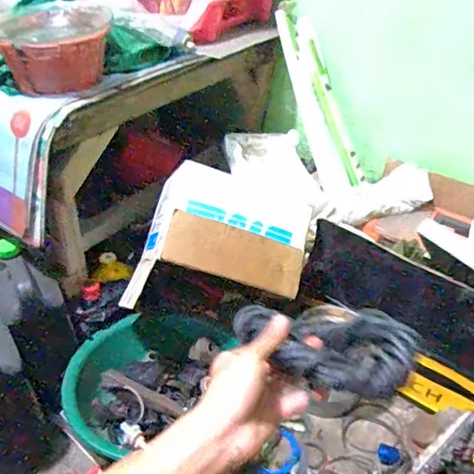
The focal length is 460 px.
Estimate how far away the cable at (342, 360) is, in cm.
43.2
